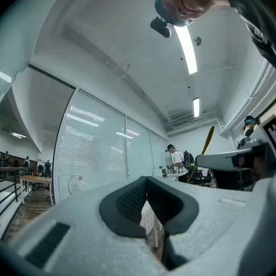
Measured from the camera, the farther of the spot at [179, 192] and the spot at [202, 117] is the spot at [202, 117].
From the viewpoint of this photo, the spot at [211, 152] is 2.91m away.
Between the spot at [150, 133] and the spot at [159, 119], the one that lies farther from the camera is the spot at [159, 119].
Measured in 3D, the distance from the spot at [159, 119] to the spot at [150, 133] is 1.57m.
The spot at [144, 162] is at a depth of 1.92m.
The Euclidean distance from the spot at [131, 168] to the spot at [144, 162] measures 0.47m.
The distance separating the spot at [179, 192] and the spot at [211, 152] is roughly 4.42m.
